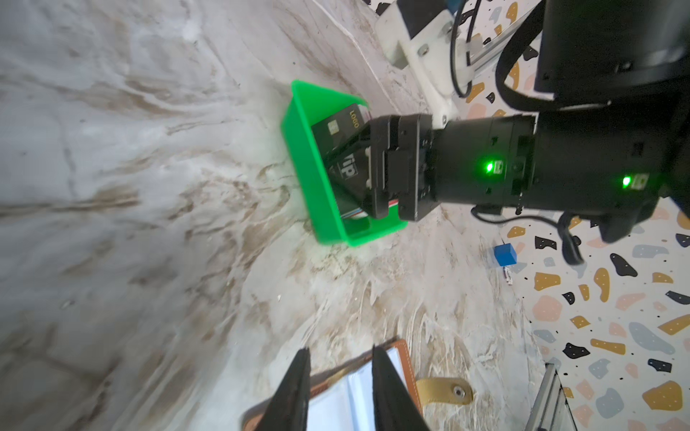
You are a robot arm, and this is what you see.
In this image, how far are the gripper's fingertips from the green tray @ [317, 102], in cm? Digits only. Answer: 19.3
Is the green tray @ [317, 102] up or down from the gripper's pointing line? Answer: up
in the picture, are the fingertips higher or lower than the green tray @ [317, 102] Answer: lower
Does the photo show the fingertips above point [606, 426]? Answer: yes
